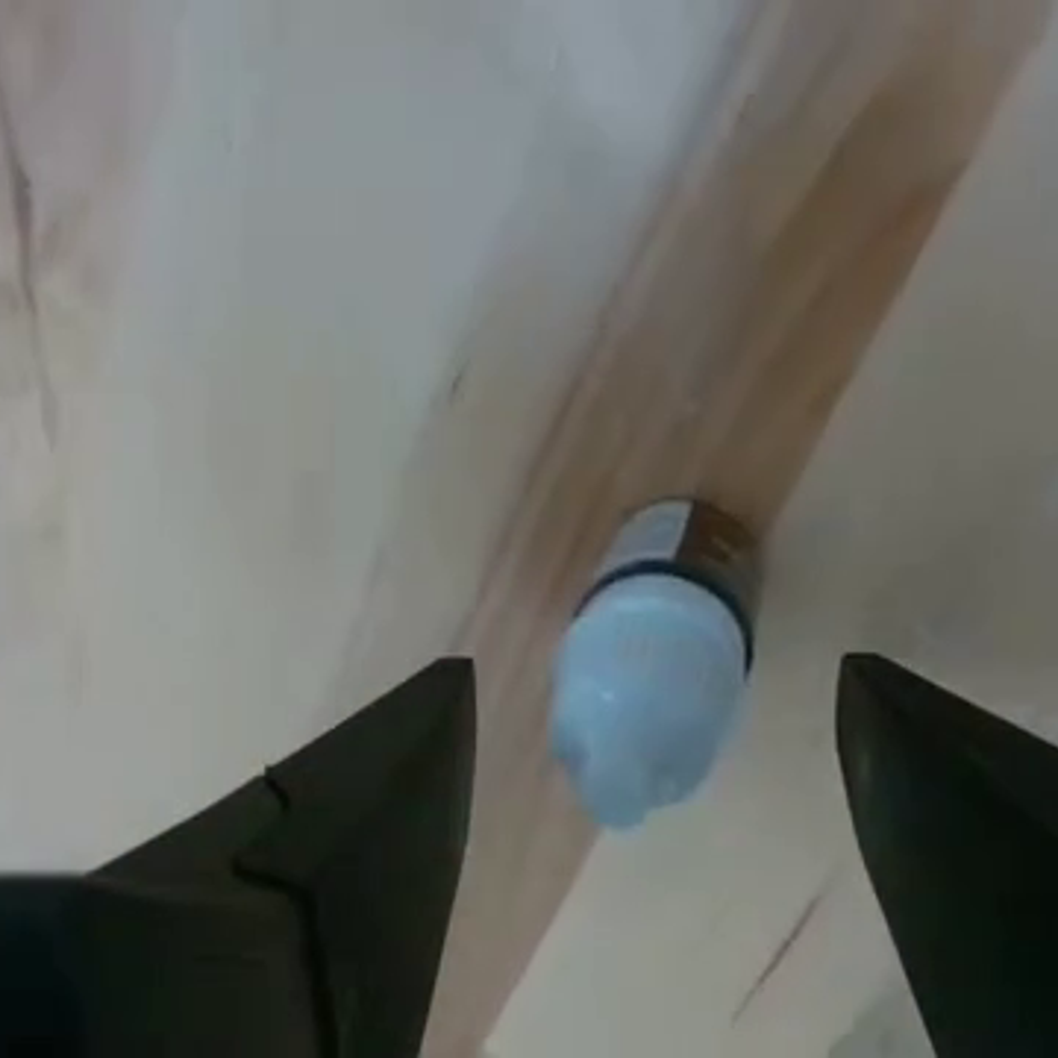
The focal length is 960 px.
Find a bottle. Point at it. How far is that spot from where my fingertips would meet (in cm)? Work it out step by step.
Where the fingertips would meet: at (666, 705), depth ≈ 11.0 cm
Bottle: at (659, 642), depth ≈ 8.1 cm
Ahead = object depth - fingertip depth = 8.1 - 11.0 = -2.9 cm
Right of the fingertips ≈ -0.3 cm
Down from the fingertips ≈ -1.0 cm
Total distance = √(ahead² + right² + down²) = √((-2.9)² + (-0.3)² + (-1.0)²) = 3.1 cm
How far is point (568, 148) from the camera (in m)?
0.100
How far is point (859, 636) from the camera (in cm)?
11.1
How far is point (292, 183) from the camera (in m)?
0.107
